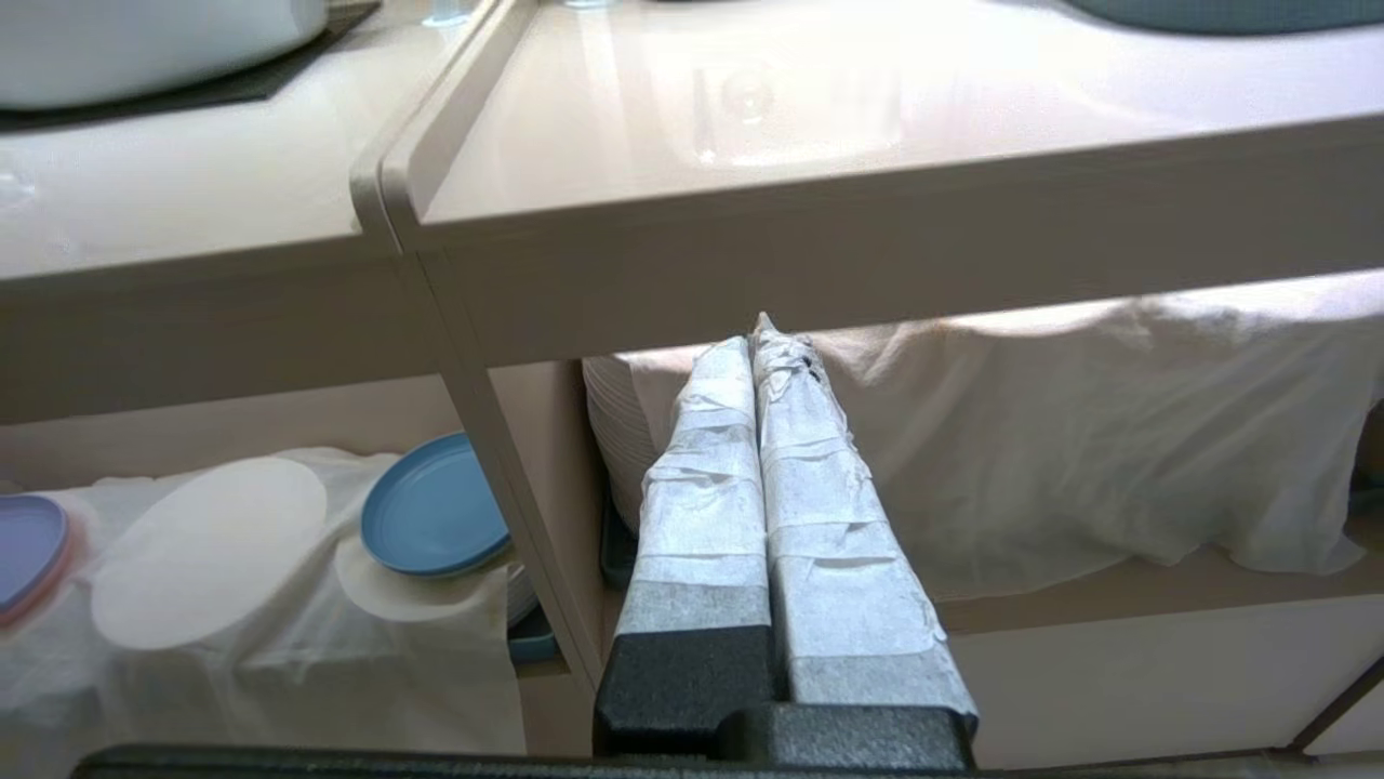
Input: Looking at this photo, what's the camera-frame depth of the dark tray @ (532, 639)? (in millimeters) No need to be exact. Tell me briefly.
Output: About 665 millimetres.
